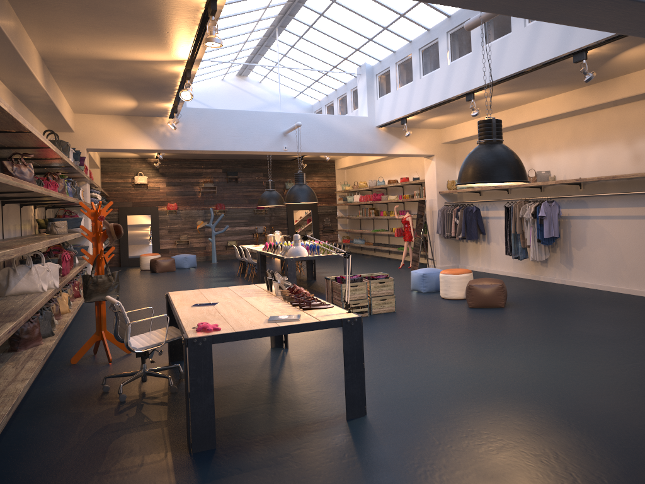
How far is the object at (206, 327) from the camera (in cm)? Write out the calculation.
Edges: (195, 328), (221, 328)
Actual size: about 17.7 cm
Size in the image = 221 - 195 = 26 px
Focal length: about 550 px
Distance = focal length * actual size / size in the image = 550 * 17.7 / 26 = 374.4 cm
